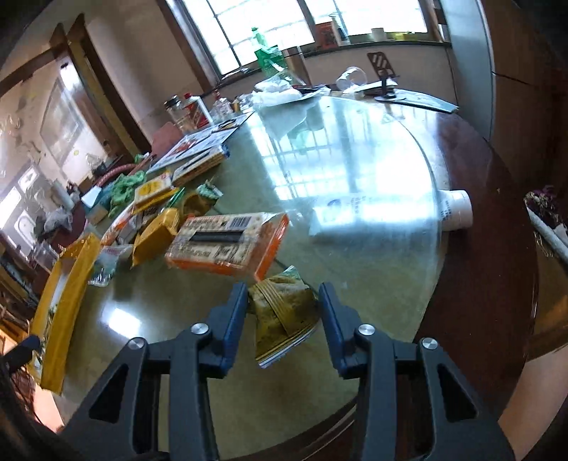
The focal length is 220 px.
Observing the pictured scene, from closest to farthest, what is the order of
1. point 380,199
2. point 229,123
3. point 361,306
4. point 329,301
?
point 329,301 → point 361,306 → point 380,199 → point 229,123

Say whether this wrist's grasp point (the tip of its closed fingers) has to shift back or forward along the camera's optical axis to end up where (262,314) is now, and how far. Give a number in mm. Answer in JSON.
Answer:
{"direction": "back", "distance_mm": 24}

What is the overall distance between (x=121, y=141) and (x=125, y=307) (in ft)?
5.820

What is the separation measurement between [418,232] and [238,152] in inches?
13.75

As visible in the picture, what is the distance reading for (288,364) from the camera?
0.451 feet

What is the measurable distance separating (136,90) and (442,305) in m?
2.344

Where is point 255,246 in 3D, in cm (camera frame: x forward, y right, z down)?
(16.3, -1.9, 1.0)

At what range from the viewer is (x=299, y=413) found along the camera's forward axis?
10.9cm

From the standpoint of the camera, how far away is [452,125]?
265 mm

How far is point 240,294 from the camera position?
105 mm

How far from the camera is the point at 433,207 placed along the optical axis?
164mm

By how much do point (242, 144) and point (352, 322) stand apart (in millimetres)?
421

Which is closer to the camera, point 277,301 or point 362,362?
point 362,362

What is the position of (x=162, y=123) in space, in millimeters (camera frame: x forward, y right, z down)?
(1619, -1105, -1020)

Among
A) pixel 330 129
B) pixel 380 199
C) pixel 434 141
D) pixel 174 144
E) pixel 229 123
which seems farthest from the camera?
pixel 174 144

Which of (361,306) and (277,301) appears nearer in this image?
(277,301)

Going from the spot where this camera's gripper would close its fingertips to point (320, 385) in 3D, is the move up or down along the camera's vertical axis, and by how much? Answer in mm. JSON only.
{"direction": "down", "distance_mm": 65}

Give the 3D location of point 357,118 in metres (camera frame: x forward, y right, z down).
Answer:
(0.342, 0.138, -0.210)

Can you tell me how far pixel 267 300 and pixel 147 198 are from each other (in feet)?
0.878

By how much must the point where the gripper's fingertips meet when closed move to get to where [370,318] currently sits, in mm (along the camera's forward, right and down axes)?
(9, 62, 24)

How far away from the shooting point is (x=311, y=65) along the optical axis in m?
1.105

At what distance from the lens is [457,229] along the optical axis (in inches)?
5.96

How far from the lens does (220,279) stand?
21.4cm

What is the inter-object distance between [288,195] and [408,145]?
179 millimetres

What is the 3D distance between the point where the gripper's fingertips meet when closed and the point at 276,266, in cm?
7.1

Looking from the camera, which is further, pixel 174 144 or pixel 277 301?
pixel 174 144

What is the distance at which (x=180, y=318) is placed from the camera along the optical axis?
19.7 centimetres
